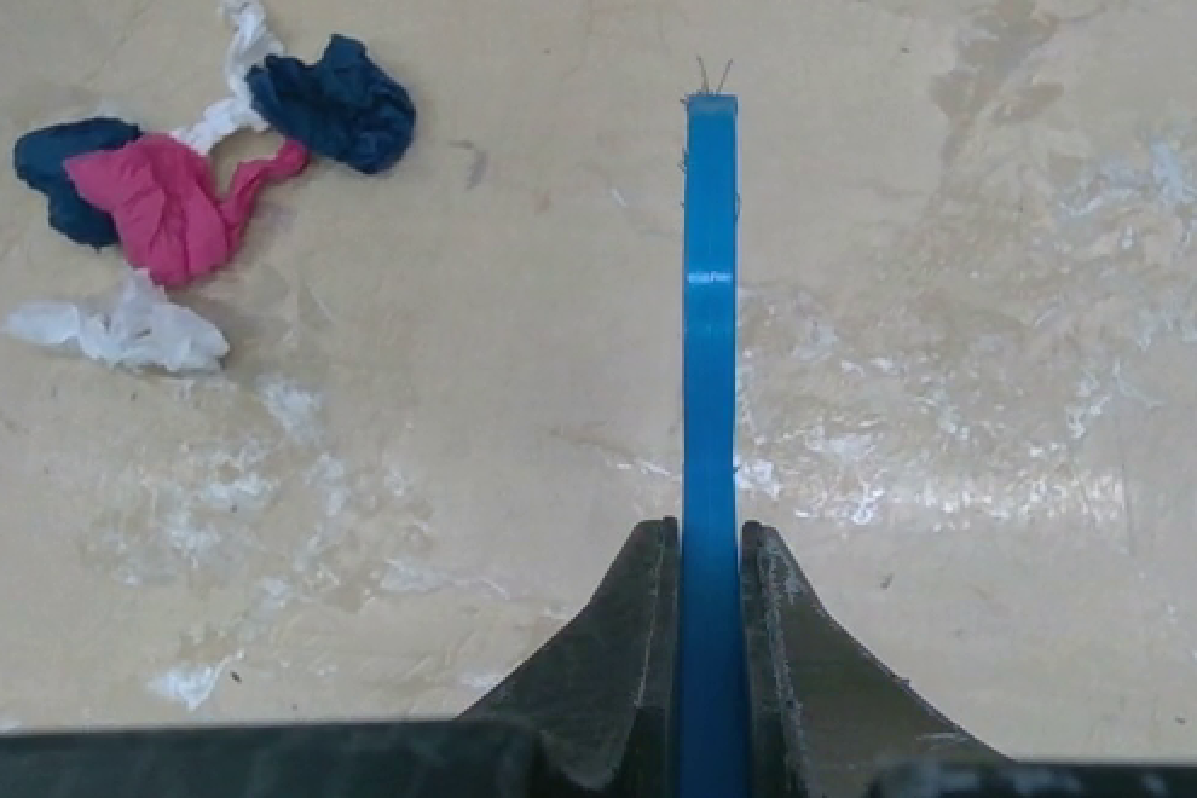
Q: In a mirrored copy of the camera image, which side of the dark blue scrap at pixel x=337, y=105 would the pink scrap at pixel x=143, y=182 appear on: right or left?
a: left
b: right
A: b
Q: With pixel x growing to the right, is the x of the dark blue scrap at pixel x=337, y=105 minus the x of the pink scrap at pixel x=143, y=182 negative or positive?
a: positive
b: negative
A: a
